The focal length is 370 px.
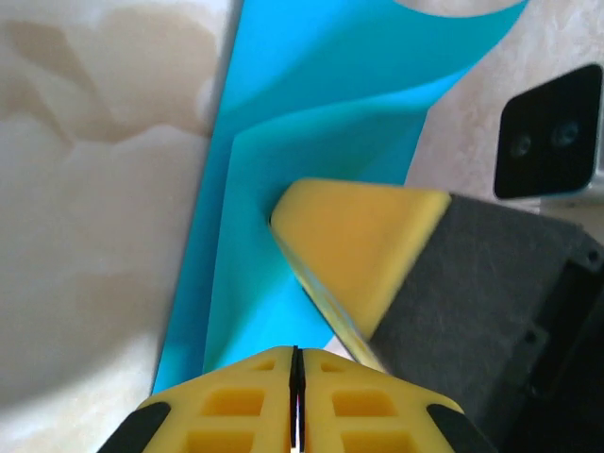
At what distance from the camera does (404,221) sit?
0.077 m

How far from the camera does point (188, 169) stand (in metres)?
0.089

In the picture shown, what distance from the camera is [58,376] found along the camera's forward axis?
84 mm

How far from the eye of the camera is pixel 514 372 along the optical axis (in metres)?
0.083

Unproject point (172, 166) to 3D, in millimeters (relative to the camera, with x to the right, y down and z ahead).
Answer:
(-29, -15, 87)

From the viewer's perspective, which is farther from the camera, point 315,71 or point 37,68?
point 315,71

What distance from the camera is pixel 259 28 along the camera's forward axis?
3.50 inches

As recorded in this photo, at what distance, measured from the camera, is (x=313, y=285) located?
3.66 inches

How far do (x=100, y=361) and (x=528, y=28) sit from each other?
0.241 m

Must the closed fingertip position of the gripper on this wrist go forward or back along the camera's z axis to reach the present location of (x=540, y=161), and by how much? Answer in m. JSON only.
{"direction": "forward", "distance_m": 0.032}

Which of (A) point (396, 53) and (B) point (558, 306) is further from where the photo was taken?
(A) point (396, 53)

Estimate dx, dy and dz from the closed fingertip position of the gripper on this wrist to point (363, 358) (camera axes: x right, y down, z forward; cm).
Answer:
(1.7, -0.2, 0.1)

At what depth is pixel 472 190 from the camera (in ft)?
0.674

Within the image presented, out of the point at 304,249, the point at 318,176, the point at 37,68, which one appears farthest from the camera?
the point at 318,176

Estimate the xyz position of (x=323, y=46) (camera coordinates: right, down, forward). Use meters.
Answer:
(0.008, -0.051, 0.104)

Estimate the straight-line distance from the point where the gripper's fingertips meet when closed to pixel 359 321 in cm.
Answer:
2.8

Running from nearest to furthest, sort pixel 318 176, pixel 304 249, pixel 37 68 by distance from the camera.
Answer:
pixel 37 68, pixel 304 249, pixel 318 176

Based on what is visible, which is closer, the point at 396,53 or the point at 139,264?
the point at 139,264

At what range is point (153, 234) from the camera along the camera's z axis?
89mm

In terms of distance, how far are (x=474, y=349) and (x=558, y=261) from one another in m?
0.028

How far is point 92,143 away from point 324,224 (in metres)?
0.052

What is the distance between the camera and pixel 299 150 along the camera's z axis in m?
0.106

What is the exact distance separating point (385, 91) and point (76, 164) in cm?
9.0

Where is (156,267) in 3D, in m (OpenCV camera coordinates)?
(-0.035, 0.009, 0.092)

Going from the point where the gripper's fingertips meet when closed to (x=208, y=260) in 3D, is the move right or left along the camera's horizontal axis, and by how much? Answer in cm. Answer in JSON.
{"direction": "left", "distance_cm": 2.4}

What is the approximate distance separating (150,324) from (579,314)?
4.21 inches
